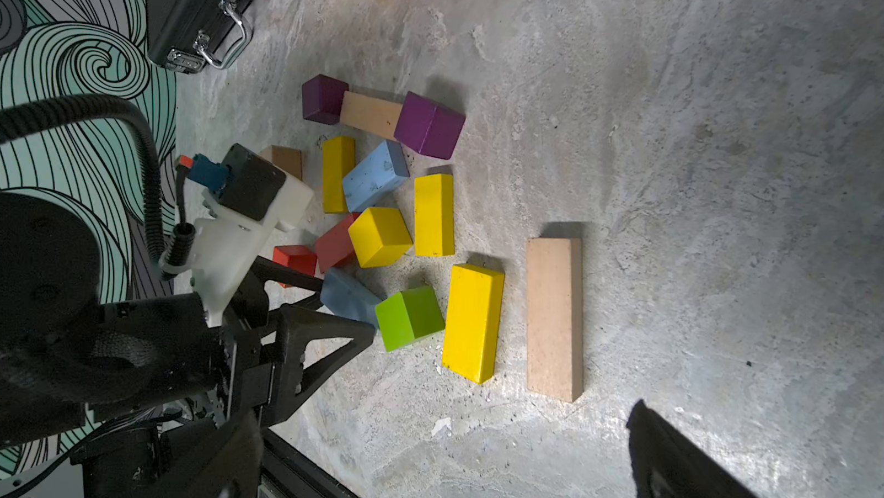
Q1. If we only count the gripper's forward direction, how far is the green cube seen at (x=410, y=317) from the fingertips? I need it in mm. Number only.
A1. 122

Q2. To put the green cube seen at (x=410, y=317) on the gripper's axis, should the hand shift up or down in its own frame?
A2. down

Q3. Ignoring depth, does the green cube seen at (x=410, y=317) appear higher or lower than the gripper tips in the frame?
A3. higher

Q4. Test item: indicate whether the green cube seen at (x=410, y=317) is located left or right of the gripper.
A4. left

